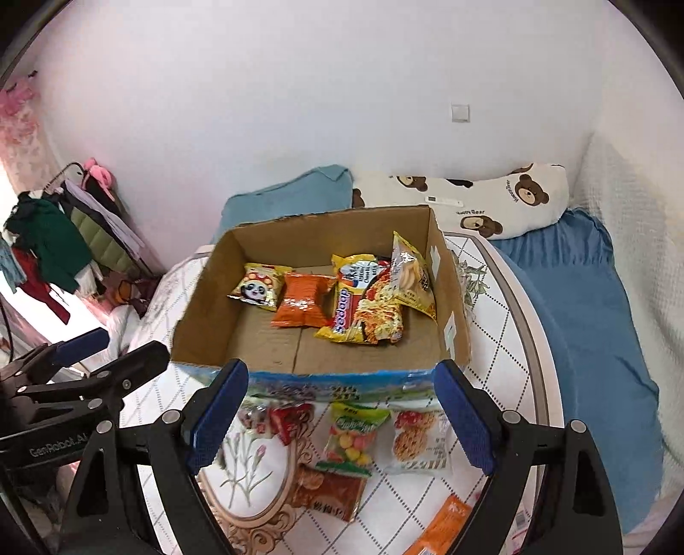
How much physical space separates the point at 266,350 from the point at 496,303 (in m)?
0.350

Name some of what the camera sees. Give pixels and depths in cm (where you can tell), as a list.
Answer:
- bear-print pillow [491, 200]: 90.1 cm
- cookie pack [416, 440]: 25.1 cm
- orange packet [444, 524]
- blue pillow [291, 192]: 115.8 cm

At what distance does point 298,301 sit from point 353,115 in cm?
92.3

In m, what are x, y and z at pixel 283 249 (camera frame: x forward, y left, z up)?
(0.437, 0.095, 0.068)

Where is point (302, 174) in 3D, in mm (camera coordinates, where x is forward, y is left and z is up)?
(1159, 176, 545)

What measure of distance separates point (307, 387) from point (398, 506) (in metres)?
0.184

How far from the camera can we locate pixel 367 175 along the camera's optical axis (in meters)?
1.110

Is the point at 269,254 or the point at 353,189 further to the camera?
the point at 353,189

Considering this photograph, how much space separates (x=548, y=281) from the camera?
0.712 meters

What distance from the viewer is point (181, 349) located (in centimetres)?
28.3

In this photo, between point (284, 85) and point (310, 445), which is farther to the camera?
point (284, 85)

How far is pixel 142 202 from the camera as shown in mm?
1347

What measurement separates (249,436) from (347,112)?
3.671 feet

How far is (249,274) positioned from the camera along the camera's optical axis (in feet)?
1.333

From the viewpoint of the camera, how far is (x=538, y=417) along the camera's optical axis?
0.769 ft

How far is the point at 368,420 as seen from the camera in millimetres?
283

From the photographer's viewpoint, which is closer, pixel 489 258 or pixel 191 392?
pixel 191 392

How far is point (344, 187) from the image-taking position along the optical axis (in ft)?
3.586
